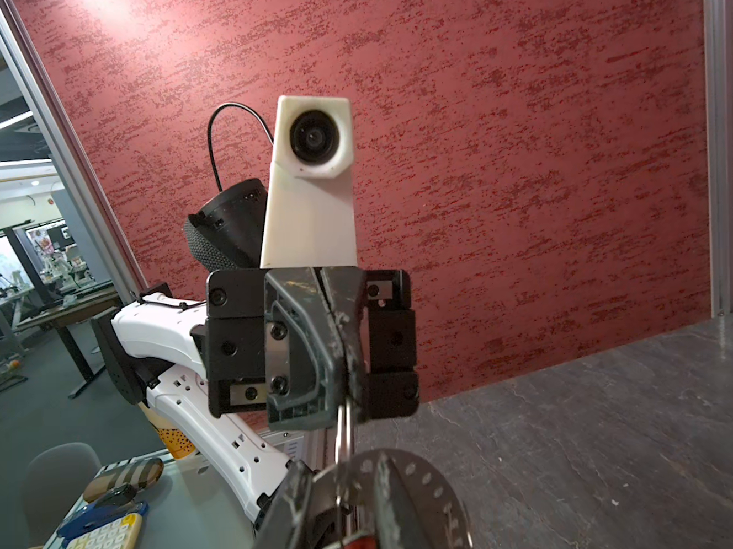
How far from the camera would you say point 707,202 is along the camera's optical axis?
27.24 inches

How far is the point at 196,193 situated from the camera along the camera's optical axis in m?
0.620

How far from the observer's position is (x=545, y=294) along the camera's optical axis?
72.2 cm

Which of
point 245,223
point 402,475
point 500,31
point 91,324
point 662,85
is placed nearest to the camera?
point 402,475

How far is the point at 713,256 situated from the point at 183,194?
0.939 metres

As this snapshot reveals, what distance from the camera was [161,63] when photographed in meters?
0.559

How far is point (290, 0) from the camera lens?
548 millimetres

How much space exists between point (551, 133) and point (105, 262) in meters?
0.786

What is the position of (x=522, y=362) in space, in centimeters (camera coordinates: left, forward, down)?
(-30.3, 76.1, 16.2)

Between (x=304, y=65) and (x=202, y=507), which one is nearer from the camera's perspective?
(x=304, y=65)

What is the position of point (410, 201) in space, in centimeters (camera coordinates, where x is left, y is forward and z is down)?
(-7.3, 65.1, -11.8)

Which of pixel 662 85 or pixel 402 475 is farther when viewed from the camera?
pixel 662 85

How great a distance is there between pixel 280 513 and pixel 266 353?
0.291 ft

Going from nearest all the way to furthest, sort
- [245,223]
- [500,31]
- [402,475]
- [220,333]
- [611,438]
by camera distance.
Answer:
[402,475]
[220,333]
[245,223]
[611,438]
[500,31]

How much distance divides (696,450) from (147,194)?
861mm

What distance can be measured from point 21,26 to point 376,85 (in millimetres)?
554

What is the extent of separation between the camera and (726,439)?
500mm

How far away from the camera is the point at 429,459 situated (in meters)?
0.592

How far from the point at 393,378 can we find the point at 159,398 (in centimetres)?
37.1

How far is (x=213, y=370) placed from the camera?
0.166m

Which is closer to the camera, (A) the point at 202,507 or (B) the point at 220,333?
(B) the point at 220,333

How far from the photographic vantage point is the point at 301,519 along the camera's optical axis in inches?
2.88

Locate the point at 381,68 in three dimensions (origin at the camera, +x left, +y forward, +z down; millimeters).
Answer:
(-21, 586, -304)
